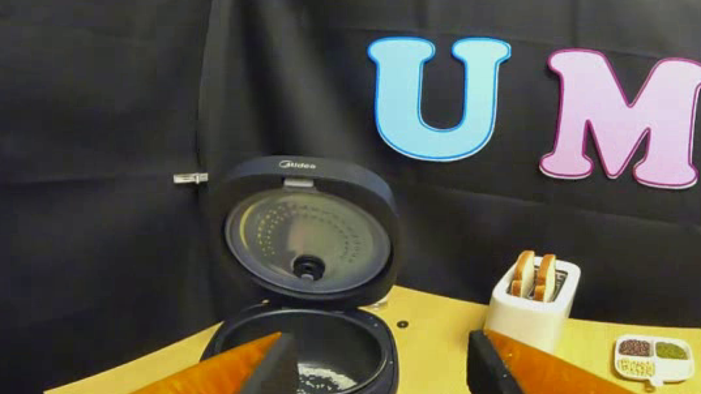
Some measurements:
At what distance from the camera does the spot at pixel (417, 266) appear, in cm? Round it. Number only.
102
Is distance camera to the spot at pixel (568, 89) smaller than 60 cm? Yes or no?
No
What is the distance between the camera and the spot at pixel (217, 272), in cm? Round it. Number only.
125
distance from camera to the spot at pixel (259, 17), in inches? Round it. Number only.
42
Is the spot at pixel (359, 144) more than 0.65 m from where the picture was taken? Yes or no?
Yes
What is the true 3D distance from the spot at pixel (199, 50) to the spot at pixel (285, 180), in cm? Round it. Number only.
93
